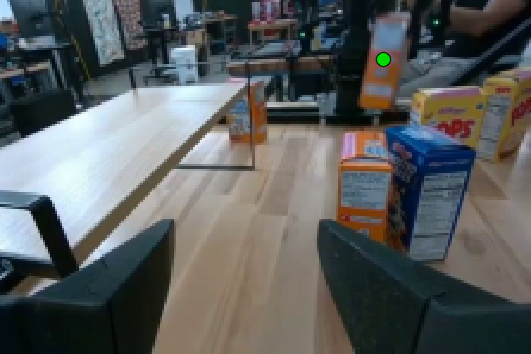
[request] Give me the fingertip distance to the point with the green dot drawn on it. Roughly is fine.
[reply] 45 centimetres
